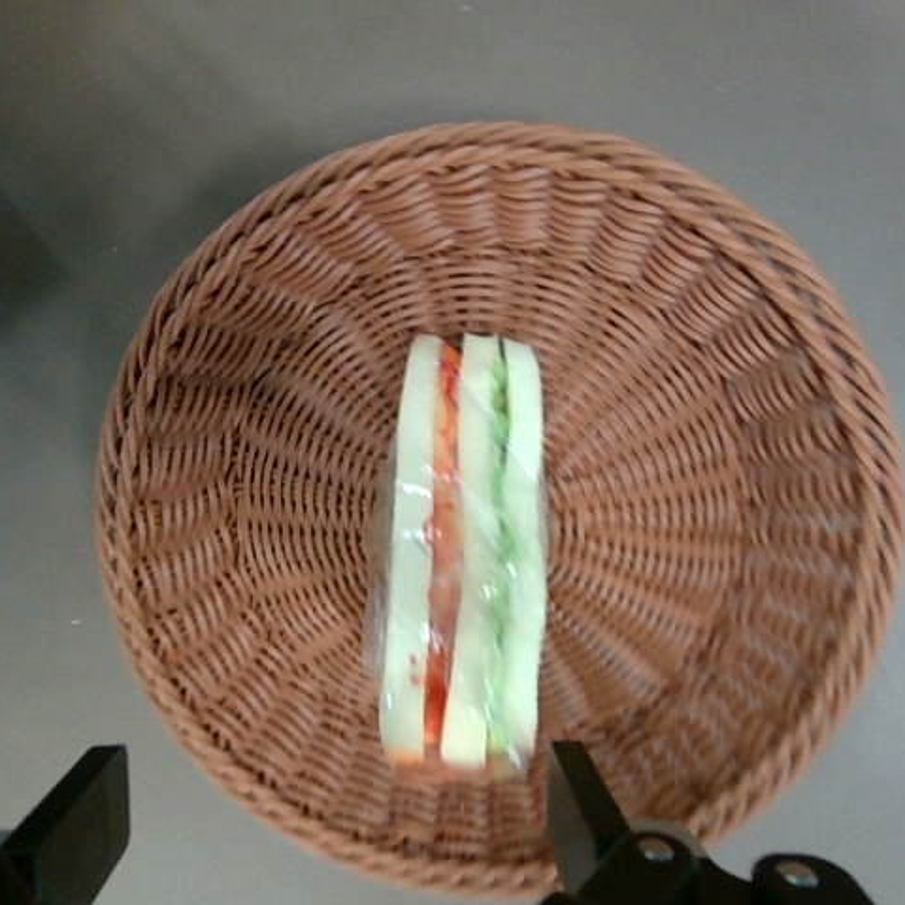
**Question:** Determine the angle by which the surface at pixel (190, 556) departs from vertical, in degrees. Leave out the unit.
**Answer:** 27

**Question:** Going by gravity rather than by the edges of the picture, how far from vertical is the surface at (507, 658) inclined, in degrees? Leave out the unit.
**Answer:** 50

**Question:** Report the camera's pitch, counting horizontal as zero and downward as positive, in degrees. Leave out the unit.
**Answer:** 80

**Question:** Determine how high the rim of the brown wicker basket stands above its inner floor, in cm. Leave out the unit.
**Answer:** 4.3

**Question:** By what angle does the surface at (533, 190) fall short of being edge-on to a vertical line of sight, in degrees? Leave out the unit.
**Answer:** 35

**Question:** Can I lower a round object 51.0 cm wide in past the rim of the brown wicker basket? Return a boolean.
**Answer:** False

